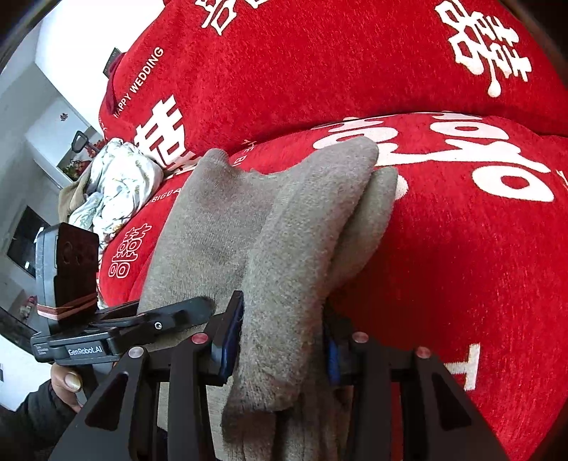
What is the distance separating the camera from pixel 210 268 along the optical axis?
15.2 centimetres

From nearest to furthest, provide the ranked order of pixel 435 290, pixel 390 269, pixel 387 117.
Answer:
1. pixel 435 290
2. pixel 390 269
3. pixel 387 117

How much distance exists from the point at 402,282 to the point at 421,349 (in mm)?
78

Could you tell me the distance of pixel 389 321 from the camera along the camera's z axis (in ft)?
0.413

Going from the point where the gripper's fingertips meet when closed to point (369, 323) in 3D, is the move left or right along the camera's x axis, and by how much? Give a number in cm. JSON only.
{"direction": "right", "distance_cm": 6.0}

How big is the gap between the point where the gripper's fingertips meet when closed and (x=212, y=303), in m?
0.048

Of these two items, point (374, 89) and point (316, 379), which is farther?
point (374, 89)

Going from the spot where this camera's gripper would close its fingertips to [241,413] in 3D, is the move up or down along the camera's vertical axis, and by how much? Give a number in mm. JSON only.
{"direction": "down", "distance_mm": 32}

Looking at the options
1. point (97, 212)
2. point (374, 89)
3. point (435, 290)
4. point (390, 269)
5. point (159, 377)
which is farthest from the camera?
point (97, 212)

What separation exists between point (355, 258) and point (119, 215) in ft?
2.595

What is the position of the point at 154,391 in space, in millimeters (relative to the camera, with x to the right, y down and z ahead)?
(-49, 59, 61)

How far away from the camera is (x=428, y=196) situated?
0.168m

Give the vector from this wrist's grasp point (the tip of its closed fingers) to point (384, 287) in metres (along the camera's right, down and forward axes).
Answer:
(0.074, -0.004, 0.012)

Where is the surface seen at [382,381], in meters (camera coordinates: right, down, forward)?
(0.034, 0.045, 0.055)

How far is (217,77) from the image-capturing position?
0.366 m

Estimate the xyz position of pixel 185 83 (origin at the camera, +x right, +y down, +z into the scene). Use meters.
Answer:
(-0.248, -0.425, 0.430)

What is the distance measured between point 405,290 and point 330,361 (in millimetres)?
91

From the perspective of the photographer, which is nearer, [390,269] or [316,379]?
[316,379]

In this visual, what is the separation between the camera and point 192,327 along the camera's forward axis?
0.440 ft

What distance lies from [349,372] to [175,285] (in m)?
0.132

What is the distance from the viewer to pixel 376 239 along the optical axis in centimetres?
12.1

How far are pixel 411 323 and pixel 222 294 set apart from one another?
5.10 inches

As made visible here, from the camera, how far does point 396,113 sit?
0.297 metres

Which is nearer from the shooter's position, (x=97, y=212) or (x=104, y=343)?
(x=104, y=343)

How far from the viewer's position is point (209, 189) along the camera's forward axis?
206 mm

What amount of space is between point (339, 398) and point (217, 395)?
0.222ft

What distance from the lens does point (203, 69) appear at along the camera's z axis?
0.377m
